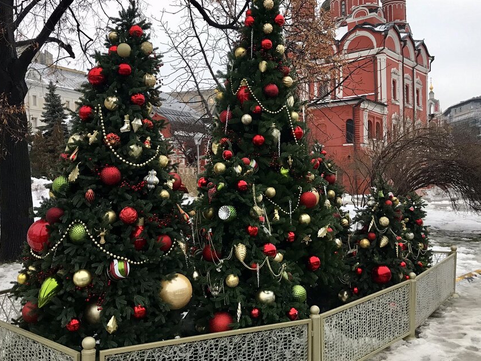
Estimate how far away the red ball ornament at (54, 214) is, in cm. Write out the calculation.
Opposite edges: (45, 214), (63, 214)
Real span ≈ 14.8 cm
Apparent span = 63 - 45 = 18 px
Focal length ≈ 440 px
Depth = focal length × real span / apparent span = 440 × 14.8 / 18 = 361.8 cm
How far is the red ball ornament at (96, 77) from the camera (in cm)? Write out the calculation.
Opposite edges: (96, 66), (95, 85)
Real span ≈ 16.6 cm
Apparent span = √((96 - 95)² + (85 - 66)²) = 19 px
Depth = focal length × real span / apparent span = 440 × 16.6 / 19 = 384.4 cm
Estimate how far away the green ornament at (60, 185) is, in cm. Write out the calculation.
Opposite edges: (60, 175), (60, 193)
Real span ≈ 15.3 cm
Apparent span = 193 - 175 = 18 px
Depth = focal length × real span / apparent span = 440 × 15.3 / 18 = 374.0 cm
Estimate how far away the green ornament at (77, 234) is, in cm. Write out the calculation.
Opposite edges: (77, 223), (77, 243)
Real span ≈ 16.1 cm
Apparent span = 243 - 223 = 20 px
Depth = focal length × real span / apparent span = 440 × 16.1 / 20 = 354.2 cm
